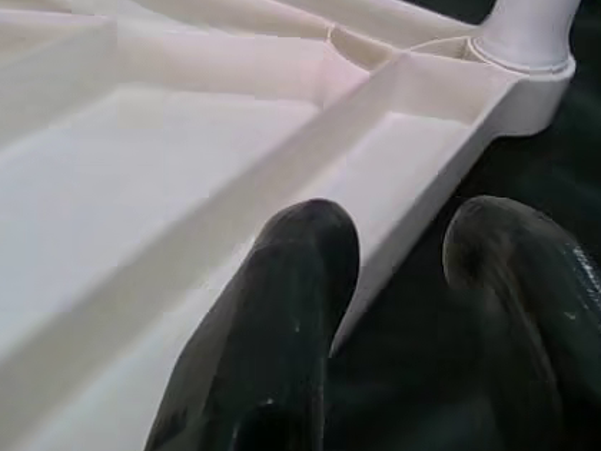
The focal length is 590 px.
### What's the additional depth of pixel x=507, y=13 compared with pixel x=248, y=347? Give it in centimetres.
20.4 cm.

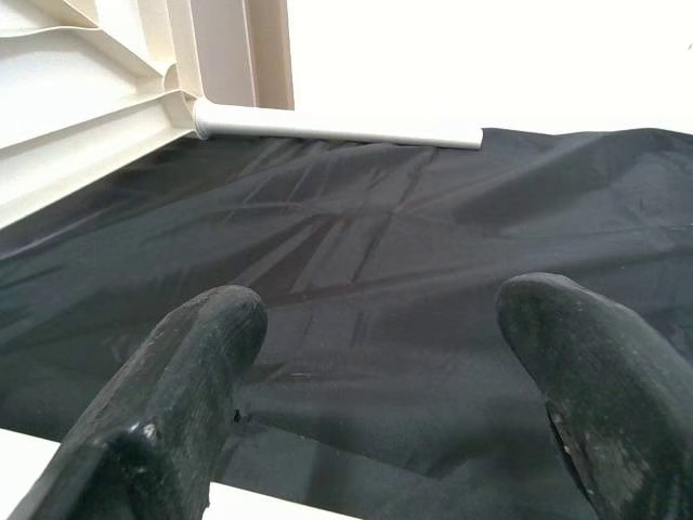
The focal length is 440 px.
### What's the additional depth of pixel x=107, y=283 compared with pixel x=577, y=437? Give it in centimetres.
21.9 cm.

